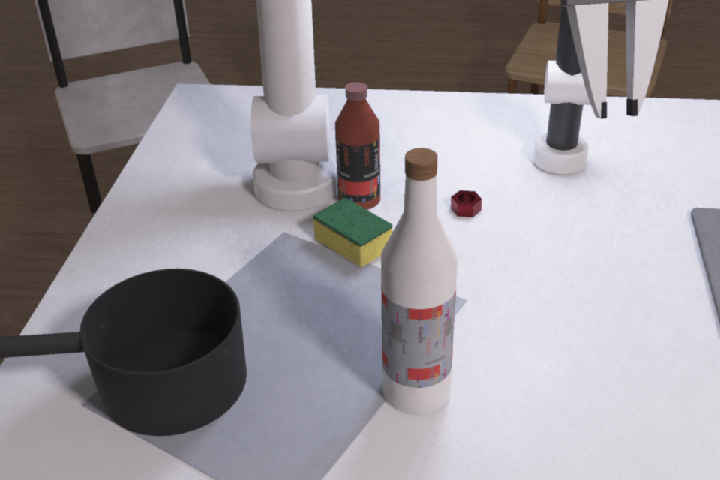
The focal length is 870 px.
nearer the camera? pixel x=611, y=85 or pixel x=364, y=106 Pixel x=364, y=106.
Between the bottle at x=418, y=295 and the sponge at x=352, y=231, what's closest to the camera? The bottle.
Work out how far pixel x=124, y=34 is from the camera's viewpoint. Answer in cm. Approximately 260 cm.
